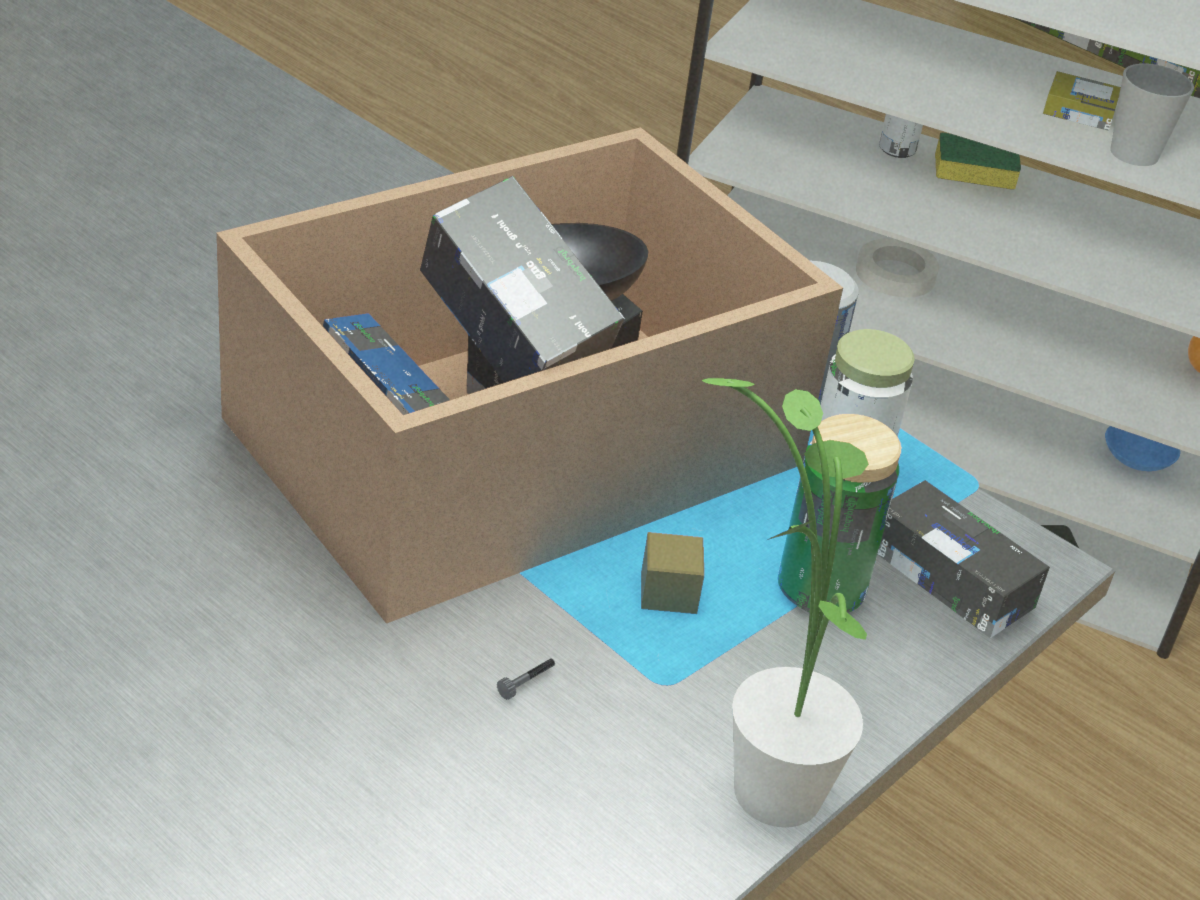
### How far from the camera would you say the bolt near <511, 685> is (centimeters)? Return JSON.
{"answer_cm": 123}

### Need depth of the cube near <672, 573> from the camera. [centimeters] Return JSON.
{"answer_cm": 129}

### distance camera the jar near <855, 515>
[centimeters] Return JSON.
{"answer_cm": 127}

### Given the spot at <458, 218> and the spot at <841, 73>, return the one farther from the camera. Return JSON.
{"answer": "spot at <841, 73>"}

### Does the box near <961, 559> fall at a range of less than 56 cm from the camera? Return JSON.
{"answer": false}

### Where along the depth axis is the spot at <627, 356>, counting from the camera (centimeters)? Return JSON.
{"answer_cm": 127}

### Of the spot at <799, 500> and the spot at <417, 356>, is the latter farther from the camera? Return JSON.
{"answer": true}

